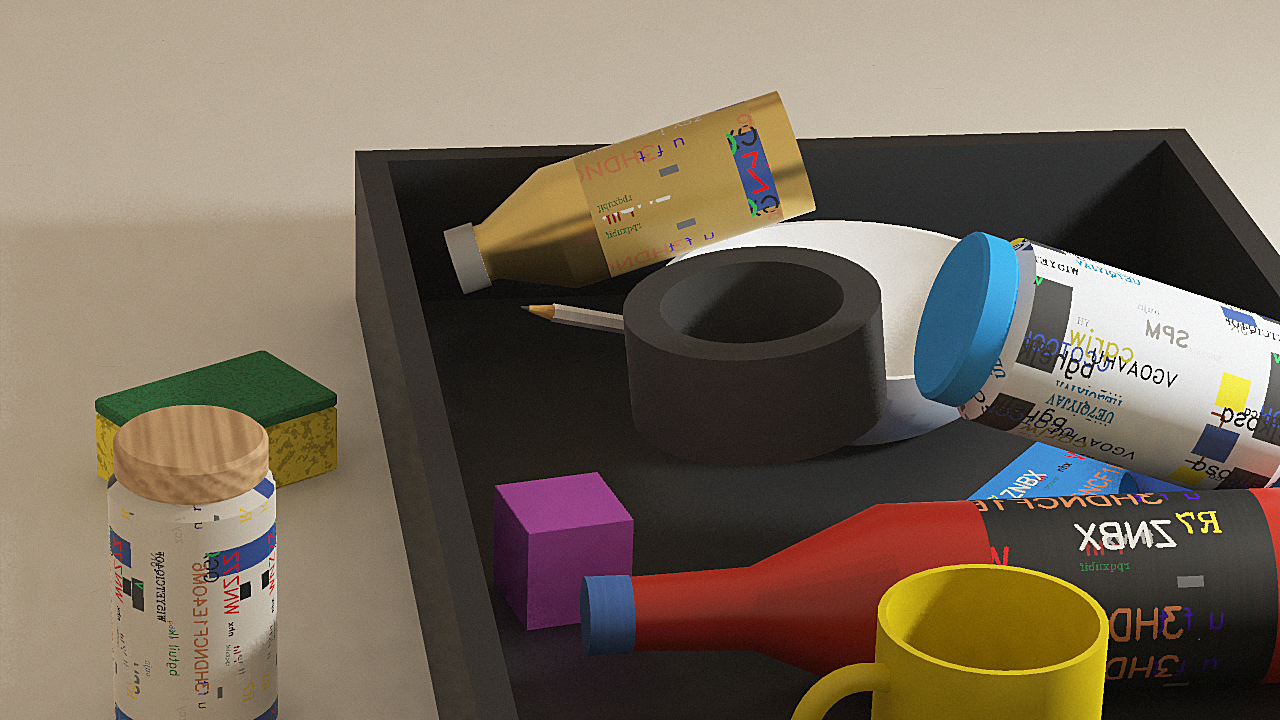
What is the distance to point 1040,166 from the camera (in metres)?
1.837

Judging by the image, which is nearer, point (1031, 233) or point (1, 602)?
point (1, 602)

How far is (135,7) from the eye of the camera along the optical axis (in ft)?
7.174

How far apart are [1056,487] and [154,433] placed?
0.436 metres

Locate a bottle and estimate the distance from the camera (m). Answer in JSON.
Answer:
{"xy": [1119, 550], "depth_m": 1.460}

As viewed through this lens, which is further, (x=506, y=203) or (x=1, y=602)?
(x=506, y=203)

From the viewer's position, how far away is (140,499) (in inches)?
55.03

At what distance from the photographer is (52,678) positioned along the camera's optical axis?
1.491 metres

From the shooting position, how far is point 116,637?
4.693ft

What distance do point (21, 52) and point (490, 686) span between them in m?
0.870

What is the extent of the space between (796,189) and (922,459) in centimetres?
13.5

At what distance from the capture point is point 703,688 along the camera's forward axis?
149.3 centimetres

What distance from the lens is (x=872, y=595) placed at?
144.6 centimetres

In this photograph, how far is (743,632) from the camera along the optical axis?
4.786ft

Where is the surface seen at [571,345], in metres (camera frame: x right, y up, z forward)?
(-0.032, 0.007, 1.779)

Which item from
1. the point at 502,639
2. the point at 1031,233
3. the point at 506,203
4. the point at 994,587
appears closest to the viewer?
the point at 994,587

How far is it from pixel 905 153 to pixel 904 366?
122mm

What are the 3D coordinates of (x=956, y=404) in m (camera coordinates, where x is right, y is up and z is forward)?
(0.123, -0.017, 1.498)
